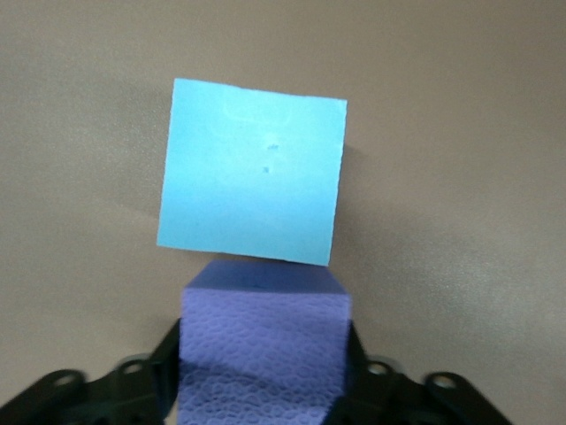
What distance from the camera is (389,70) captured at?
0.583 ft

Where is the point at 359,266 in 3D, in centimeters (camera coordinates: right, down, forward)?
(3.9, 2.6, 18.1)

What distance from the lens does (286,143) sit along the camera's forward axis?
0.118 m

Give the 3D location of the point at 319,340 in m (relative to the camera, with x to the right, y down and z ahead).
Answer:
(0.012, 0.045, 0.124)

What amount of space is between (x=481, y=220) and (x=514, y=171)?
3.2 centimetres

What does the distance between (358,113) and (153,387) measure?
0.493 ft

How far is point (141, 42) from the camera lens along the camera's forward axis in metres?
0.169

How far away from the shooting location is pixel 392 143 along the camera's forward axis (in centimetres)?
17.9

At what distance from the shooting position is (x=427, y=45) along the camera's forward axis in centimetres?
17.8

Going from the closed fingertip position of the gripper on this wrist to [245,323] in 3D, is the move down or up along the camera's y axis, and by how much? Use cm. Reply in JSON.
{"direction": "up", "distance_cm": 2.4}

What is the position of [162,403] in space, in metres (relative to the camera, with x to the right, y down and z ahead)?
(-0.039, 0.060, 0.108)

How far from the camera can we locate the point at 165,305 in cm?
17.6

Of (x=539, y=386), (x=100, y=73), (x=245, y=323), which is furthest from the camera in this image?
(x=539, y=386)

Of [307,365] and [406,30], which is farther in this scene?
[406,30]

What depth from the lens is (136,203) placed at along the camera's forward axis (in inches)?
6.81

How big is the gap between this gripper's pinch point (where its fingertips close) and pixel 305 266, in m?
0.043

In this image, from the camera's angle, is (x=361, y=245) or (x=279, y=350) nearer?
(x=279, y=350)

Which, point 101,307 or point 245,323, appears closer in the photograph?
point 245,323

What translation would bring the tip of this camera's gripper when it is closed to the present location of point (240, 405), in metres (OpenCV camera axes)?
(-0.006, 0.005, -0.042)

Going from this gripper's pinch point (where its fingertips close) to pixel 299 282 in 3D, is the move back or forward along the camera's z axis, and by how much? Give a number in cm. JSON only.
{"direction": "back", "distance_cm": 2.5}

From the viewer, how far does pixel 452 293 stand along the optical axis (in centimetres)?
18.5

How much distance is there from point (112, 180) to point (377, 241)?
139mm

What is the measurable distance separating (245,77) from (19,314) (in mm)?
166

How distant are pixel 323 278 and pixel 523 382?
0.460 feet

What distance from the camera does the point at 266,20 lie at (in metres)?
0.172

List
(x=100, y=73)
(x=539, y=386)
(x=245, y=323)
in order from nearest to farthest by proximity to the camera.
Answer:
(x=245, y=323) < (x=100, y=73) < (x=539, y=386)

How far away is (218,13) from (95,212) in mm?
118
